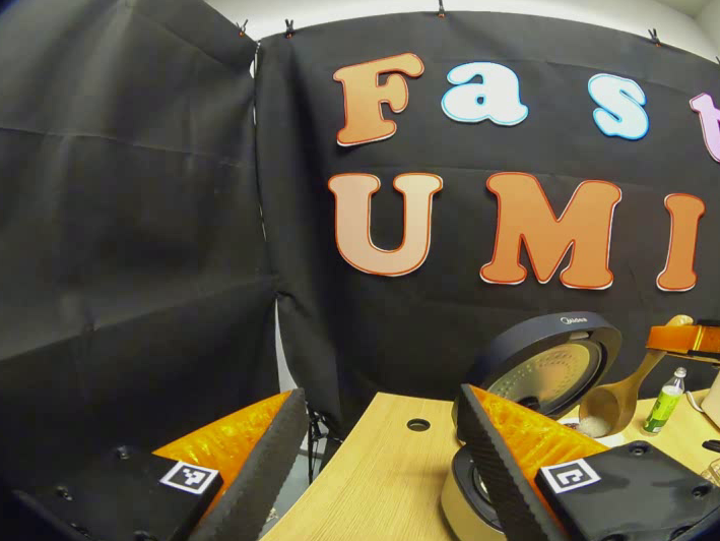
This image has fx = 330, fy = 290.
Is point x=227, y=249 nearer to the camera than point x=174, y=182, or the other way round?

point x=174, y=182

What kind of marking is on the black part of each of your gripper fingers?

A black-and-white square marker

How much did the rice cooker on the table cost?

I can't tell the rice cooker's price from this photo.

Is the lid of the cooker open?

Yes, the cooker's lid is open.

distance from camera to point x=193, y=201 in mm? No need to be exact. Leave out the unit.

758

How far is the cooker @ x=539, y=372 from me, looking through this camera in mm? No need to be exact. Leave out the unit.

362

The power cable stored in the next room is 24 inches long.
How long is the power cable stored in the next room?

24 inches

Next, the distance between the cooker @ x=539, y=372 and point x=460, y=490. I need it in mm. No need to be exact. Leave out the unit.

219

